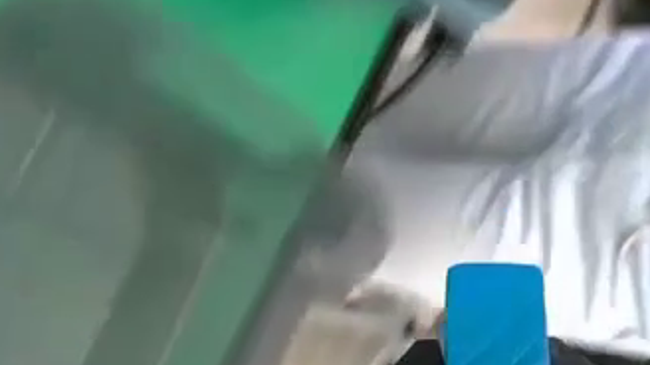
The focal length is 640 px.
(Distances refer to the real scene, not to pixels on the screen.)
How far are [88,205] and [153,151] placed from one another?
0.096 ft

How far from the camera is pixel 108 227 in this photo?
0.775 feet

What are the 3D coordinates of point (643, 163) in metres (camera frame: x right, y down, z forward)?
(0.247, -0.016, 0.474)

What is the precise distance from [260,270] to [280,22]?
10.5 centimetres

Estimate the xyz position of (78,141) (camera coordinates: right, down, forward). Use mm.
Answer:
(-78, -12, 224)

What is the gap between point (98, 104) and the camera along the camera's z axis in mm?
226

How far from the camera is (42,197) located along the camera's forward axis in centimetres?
22.0

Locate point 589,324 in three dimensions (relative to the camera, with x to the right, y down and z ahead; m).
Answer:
(0.208, 0.111, 0.475)

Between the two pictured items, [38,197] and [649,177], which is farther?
[649,177]

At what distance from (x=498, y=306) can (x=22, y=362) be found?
189mm

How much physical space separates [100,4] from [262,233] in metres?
0.111

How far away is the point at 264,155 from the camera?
0.919 ft

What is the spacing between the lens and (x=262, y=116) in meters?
0.275

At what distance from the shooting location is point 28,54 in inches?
8.14

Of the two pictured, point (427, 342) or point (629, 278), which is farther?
point (629, 278)

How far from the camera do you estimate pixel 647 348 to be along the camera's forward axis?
1.491 feet

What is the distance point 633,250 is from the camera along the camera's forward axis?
0.467 meters

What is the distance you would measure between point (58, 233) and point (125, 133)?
0.040 m

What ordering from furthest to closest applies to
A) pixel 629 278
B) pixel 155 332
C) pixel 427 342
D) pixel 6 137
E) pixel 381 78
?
pixel 629 278 > pixel 381 78 > pixel 155 332 > pixel 6 137 > pixel 427 342

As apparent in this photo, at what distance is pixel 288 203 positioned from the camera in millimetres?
296

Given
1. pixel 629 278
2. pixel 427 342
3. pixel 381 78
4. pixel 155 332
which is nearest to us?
pixel 427 342

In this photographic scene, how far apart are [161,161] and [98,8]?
0.180 feet
